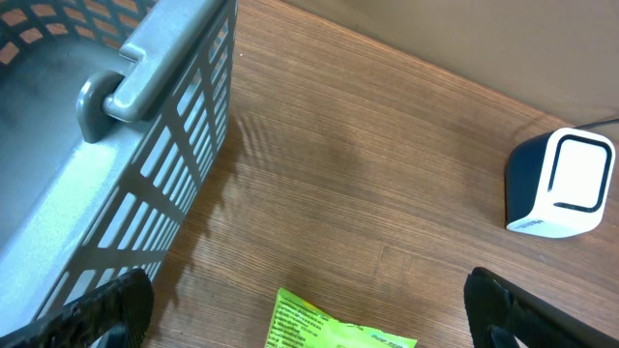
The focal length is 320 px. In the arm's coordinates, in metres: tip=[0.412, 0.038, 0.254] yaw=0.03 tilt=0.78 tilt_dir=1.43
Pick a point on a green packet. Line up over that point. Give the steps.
Green packet: at (304, 328)
Where the gripper would land: (270, 278)
Error right in the picture ≈ 0.034 m
Error up in the picture ≈ -0.047 m
Picture right, in the arm's axes = (cos(yaw), sin(yaw)) = (cos(0.03), sin(0.03)) = (1.000, 0.030)
Picture up, in the arm's axes = (-sin(yaw), cos(yaw)) = (-0.030, 1.000)
Move = error right · picture right + error up · picture up = 0.034 · (1.000, 0.030) + (-0.047) · (-0.030, 1.000) = (0.035, -0.046) m
New position = tip + move = (0.412, 0.038) + (0.035, -0.046) = (0.447, -0.008) m
Length of the move = √(0.035² + (-0.046)²) = 0.058 m
Already lined up (within 0.02 m)? 0.058 ≥ 0.02, so no
